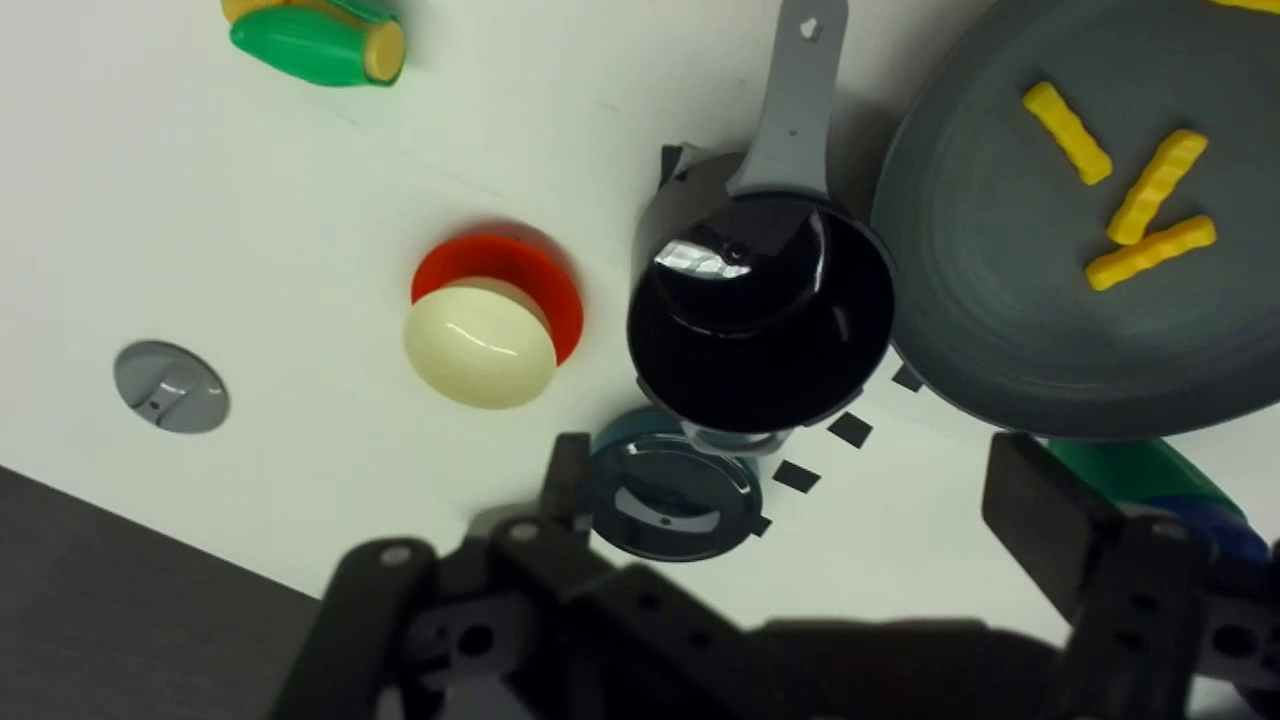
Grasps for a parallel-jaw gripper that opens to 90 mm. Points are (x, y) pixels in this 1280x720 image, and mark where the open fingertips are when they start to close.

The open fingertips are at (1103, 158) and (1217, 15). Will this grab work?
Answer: No

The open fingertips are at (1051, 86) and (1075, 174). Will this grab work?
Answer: No

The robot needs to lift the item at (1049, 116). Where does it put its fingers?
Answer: [[1029, 157], [1099, 102]]

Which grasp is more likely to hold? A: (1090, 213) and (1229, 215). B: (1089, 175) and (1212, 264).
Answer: A

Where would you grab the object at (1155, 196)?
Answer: [[1089, 208], [1233, 217]]

